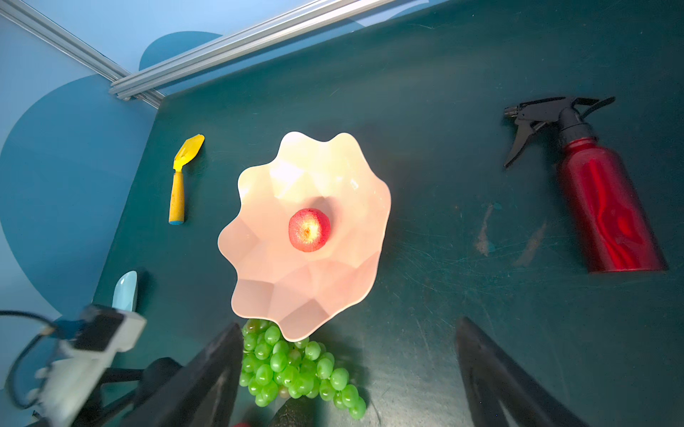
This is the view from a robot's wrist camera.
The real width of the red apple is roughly 2.3 inches.
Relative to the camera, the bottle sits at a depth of 7.9 inches.
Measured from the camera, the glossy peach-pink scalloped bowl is 13.1 inches away.
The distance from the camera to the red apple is 12.7 inches.
